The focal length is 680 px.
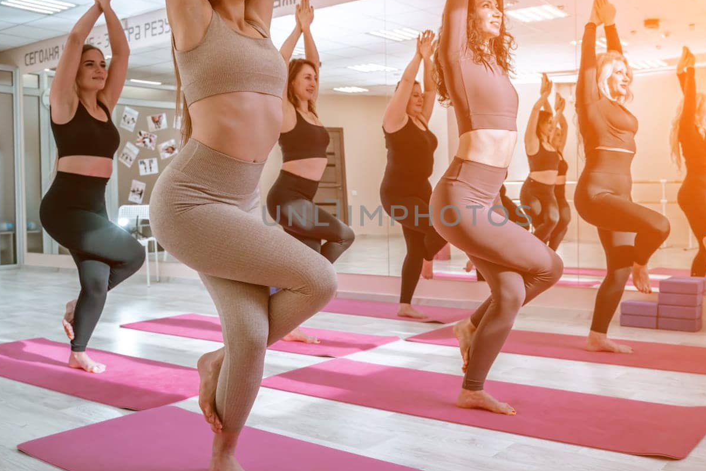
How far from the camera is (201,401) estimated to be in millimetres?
1903

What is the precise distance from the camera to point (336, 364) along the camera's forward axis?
3.56 m

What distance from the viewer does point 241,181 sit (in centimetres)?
181

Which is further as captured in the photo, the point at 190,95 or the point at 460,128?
the point at 460,128

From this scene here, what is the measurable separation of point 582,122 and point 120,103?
23.5ft

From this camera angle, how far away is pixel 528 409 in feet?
8.72

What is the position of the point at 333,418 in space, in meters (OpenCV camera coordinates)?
(-0.07, 0.70, 2.65)

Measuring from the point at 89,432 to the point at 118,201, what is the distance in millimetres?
7147

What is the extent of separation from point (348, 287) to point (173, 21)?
460cm

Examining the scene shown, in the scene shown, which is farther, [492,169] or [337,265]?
[337,265]

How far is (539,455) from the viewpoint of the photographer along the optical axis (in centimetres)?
219

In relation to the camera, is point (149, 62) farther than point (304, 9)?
Yes

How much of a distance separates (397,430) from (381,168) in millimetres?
3839

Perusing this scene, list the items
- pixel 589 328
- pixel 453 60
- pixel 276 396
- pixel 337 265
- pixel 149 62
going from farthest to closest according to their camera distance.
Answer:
pixel 149 62, pixel 337 265, pixel 589 328, pixel 276 396, pixel 453 60

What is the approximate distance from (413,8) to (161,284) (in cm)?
402

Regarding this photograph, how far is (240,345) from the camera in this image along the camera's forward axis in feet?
5.86

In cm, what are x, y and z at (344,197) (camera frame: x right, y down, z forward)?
(-8, -35, 628)

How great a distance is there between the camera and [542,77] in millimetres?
4956

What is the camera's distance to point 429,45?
401 cm

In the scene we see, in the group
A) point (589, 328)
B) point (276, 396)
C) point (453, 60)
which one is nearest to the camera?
point (453, 60)

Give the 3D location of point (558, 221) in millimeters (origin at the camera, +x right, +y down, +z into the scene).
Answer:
(1543, -107, 5027)

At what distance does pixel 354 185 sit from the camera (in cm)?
629

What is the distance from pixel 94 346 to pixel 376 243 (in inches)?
102
